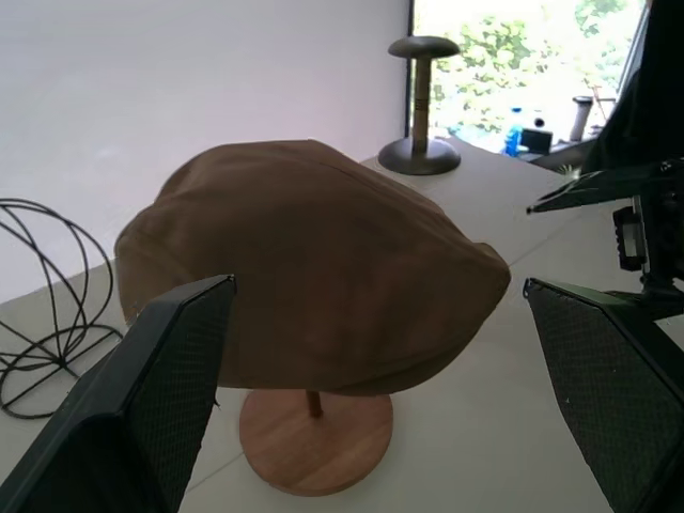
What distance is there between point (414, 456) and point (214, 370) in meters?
0.324

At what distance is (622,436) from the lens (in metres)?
0.071

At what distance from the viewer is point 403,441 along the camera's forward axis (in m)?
0.374

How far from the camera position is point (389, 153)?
83.9cm

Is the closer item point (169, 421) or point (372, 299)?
point (169, 421)

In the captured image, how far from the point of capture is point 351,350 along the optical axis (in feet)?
0.650

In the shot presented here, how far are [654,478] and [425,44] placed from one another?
75.6cm

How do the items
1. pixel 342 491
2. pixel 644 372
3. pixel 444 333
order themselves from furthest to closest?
pixel 342 491
pixel 444 333
pixel 644 372

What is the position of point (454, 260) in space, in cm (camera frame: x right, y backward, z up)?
(5.7, -21.2, -0.1)

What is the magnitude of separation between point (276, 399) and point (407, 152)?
580mm

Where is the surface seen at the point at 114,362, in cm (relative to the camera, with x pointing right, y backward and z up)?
(-3.5, -6.5, -1.6)

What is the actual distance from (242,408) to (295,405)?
5.2 centimetres

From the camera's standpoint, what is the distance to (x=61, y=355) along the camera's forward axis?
0.477 m

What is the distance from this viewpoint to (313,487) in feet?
1.117

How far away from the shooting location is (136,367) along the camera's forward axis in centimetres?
6.3

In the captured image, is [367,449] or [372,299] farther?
[367,449]

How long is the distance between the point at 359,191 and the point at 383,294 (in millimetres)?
56

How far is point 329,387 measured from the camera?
0.204 metres

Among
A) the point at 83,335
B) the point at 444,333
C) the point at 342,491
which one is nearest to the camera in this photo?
the point at 444,333

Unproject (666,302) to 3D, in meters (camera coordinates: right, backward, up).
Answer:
(0.171, -0.218, -0.024)

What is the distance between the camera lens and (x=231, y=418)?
406 mm

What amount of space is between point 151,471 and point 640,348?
80 millimetres

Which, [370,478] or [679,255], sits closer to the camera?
[679,255]
